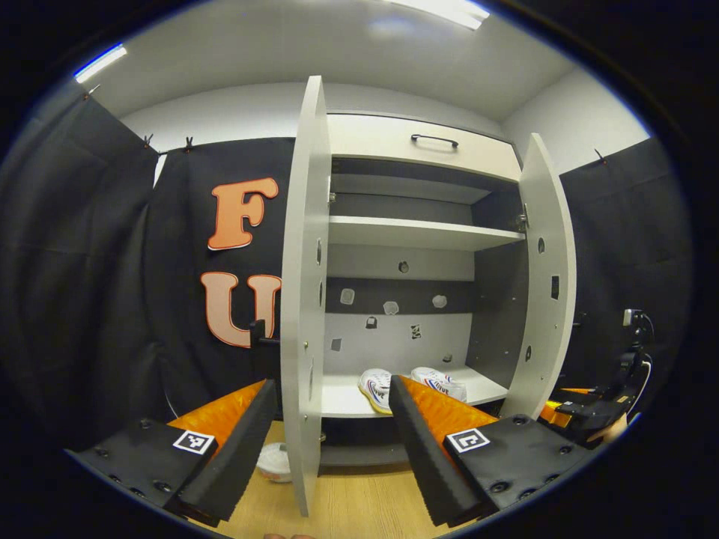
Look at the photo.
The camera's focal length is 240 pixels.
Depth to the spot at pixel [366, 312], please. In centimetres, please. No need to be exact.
Somewhere near 72 cm.

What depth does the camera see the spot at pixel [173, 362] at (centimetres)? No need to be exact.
70 cm.

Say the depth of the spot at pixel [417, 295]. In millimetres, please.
Close to 757 mm.

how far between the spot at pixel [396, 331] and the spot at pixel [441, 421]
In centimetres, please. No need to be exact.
Looks like 68 cm.

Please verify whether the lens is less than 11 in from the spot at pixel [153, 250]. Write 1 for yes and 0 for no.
0

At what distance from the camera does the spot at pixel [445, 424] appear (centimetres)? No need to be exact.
Somewhere near 8 cm.

